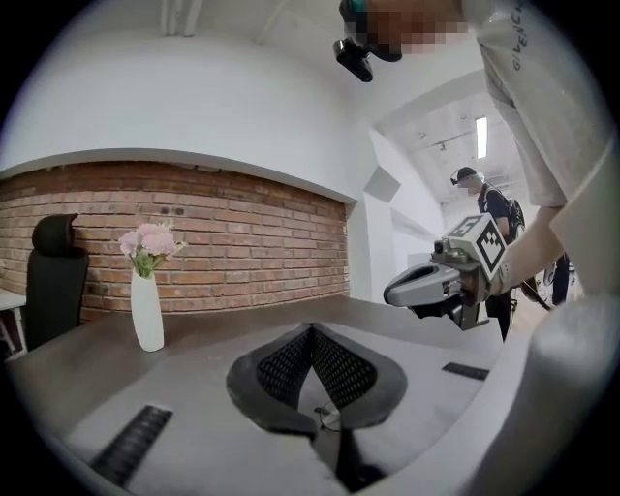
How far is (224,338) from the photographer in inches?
13.75

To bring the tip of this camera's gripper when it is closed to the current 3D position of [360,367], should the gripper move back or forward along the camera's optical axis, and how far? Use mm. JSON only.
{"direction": "back", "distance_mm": 50}

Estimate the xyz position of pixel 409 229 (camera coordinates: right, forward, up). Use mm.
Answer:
(1506, 2010, 309)

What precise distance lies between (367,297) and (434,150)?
129.19 inches

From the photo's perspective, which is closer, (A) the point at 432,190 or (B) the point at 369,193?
(B) the point at 369,193

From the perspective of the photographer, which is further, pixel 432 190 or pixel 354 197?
pixel 432 190

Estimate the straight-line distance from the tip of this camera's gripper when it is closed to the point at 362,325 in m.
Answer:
0.431

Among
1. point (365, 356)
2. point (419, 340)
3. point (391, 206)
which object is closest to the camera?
point (365, 356)

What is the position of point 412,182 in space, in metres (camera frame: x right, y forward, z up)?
(1.685, 2.052, 1.124)

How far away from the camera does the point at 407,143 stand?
2078 millimetres

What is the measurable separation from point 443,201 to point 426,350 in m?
5.903

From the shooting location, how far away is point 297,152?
2.583 ft

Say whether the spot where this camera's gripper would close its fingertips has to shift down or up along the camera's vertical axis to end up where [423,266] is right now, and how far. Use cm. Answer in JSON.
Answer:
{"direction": "up", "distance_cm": 2.4}

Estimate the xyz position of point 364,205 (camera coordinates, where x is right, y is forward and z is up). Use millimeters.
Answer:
(390, 1026, 322)

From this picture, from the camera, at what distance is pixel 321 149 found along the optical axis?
91.0 cm

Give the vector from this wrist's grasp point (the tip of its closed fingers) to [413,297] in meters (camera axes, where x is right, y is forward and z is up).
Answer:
(0.117, 0.045, -0.008)

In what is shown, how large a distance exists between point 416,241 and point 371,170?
1852 mm

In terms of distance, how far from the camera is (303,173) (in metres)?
0.795

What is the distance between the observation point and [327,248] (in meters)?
1.030

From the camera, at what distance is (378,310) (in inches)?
23.37

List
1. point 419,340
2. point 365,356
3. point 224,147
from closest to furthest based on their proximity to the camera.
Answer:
point 365,356, point 419,340, point 224,147

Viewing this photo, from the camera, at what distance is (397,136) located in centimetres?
195.3

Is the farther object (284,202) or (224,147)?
(284,202)

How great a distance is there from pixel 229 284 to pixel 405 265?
2038 millimetres

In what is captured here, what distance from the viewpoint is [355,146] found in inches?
41.88

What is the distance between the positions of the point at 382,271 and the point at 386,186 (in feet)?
2.309

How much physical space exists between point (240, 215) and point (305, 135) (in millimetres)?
699
